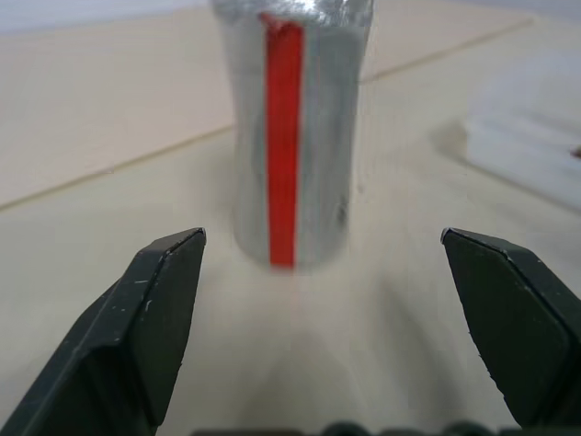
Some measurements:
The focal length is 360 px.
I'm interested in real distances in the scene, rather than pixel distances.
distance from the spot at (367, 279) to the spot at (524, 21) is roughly 54.6 centimetres
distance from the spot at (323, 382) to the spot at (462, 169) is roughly 15.0 centimetres
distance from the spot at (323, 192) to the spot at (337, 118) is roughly 2.8 centimetres
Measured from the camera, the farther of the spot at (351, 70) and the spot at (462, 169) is the spot at (462, 169).
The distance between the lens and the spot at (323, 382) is 11.3 centimetres.
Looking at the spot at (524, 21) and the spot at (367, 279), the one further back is the spot at (524, 21).
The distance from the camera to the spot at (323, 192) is 13.1 centimetres.
